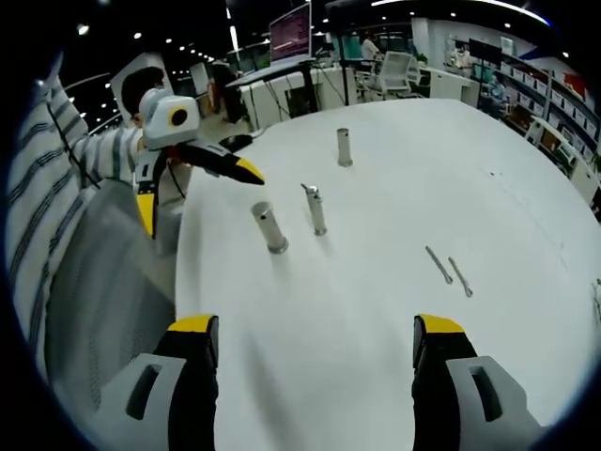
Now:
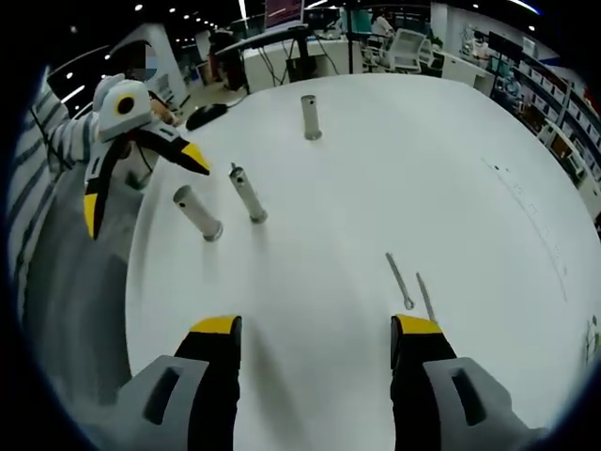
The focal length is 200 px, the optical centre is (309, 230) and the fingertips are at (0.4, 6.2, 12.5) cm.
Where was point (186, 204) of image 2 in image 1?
[266, 217]
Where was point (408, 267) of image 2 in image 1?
[442, 254]
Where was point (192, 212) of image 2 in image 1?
[267, 225]
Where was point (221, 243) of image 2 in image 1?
[291, 254]
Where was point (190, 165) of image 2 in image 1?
[244, 177]
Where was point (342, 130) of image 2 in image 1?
[366, 156]
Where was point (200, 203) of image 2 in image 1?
[274, 217]
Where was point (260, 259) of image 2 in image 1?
[333, 264]
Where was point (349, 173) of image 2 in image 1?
[383, 191]
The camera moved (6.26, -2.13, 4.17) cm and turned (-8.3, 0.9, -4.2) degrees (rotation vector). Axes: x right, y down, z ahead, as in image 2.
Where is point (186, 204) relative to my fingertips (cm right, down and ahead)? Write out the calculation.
Same point in image 1: (266, 217)
Lens distortion: too large to triangulate
Estimated depth ≈ 14.6 cm
Right of the camera ≈ -10.5 cm
Down from the camera ≈ -2.2 cm
From the fingertips = (right, down, depth) - fingertips = (-10.5, -2.2, 14.6) - (0.4, 6.2, 12.5) = (-10.9, -8.4, 2.1) cm
Is that point where the fingertips would close? no
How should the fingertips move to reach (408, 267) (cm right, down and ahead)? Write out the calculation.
Same point in image 1: (442, 254)
Lens distortion: too large to triangulate
Estimated depth ≈ 15.5 cm
Right of the camera ≈ 8.5 cm
Down from the camera ≈ 3.2 cm
From the fingertips = (right, down, depth) - fingertips = (8.5, 3.2, 15.5) - (0.4, 6.2, 12.5) = (8.1, -3.0, 3.0) cm
Is that point where the fingertips would close? no
